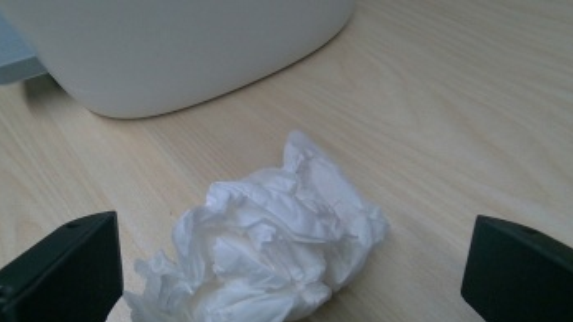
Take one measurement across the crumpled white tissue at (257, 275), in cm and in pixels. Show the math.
Physical size ~ 4.3 cm
Edges: (196, 207), (297, 320)
Size in the image = sqrt((297 - 196)**2 + (320 - 207)**2) = 152 px
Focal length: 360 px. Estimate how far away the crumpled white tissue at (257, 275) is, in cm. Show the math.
Depth = focal length * physical size / size in the image = 360 * 4.3 / 152 = 10.2 cm
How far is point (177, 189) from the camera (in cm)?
16.0
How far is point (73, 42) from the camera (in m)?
0.146
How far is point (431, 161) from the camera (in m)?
0.152
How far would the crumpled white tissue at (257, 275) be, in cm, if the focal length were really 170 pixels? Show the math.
Depth = focal length * physical size / size in the image = 170 * 4.3 / 152 = 4.8 cm
